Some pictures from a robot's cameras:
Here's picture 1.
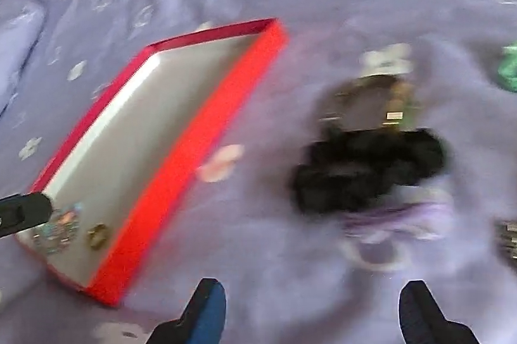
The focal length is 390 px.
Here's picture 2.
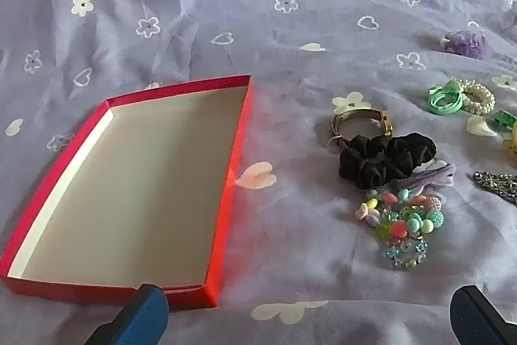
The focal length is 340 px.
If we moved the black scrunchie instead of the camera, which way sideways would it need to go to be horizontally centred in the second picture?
Left
